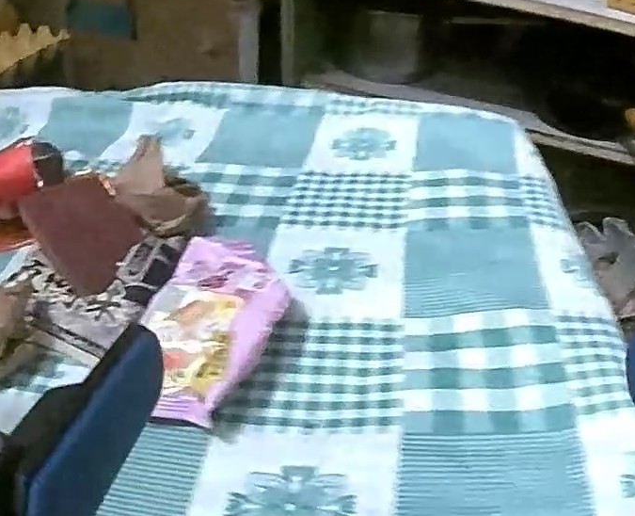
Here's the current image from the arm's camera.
### How far off is the surface at (565,225) from whoever took this picture?
A) 37 cm
B) 22 cm
A

### Where along the depth axis is the checked tablecloth located at (389,199), counting from the camera?
A) 24 cm
B) 39 cm
B

### Need the closer of the surface at (458,492) and the surface at (194,89) to the camera.
A) the surface at (194,89)
B) the surface at (458,492)
B

### Tell me the distance between the camera and the surface at (588,304).
A) 60 cm
B) 30 cm
B

### Say whether the surface at (49,298) is located less than 20 cm from the camera that shot this.
A) Yes
B) No
B

